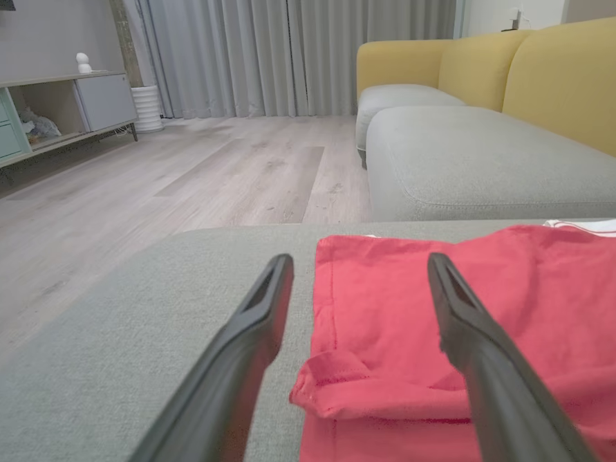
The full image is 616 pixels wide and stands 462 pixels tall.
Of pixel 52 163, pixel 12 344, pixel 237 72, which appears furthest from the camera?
pixel 237 72

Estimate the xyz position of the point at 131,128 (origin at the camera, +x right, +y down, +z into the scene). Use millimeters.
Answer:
(-1320, -771, 2770)

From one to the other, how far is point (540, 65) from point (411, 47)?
165.1 cm

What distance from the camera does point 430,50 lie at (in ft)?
8.024

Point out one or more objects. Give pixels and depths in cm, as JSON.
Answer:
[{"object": "curtains", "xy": [264, 39], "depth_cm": 330.4}, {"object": "floor", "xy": [124, 182], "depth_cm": 186.7}]

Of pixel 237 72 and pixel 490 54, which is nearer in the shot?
pixel 490 54

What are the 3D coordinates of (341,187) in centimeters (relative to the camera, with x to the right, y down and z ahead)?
(16.2, -20.5, 160.8)

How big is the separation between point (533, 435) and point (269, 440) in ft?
0.549

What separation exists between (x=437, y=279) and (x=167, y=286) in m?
0.303

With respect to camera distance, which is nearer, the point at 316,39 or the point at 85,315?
the point at 85,315

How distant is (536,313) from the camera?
22.5 centimetres

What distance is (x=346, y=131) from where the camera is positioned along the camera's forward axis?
2769 millimetres

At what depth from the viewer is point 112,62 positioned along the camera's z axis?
2897 mm

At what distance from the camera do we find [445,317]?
0.084 metres

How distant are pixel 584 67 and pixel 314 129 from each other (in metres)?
2.164

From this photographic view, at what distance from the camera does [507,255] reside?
282 mm

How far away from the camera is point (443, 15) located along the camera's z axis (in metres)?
3.050

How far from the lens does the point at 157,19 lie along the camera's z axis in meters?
3.320
